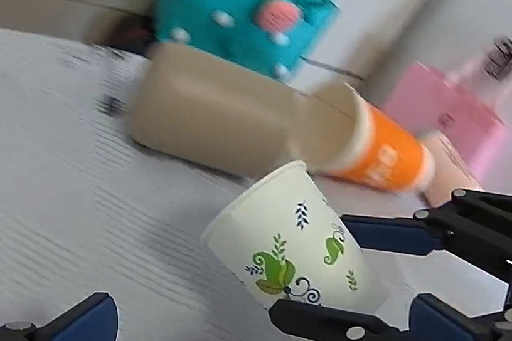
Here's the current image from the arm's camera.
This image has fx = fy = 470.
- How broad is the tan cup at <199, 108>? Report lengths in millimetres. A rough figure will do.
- 73 millimeters.
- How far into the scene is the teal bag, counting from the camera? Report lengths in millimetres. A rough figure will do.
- 745 millimeters.
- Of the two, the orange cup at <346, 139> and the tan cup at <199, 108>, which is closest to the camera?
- The tan cup.
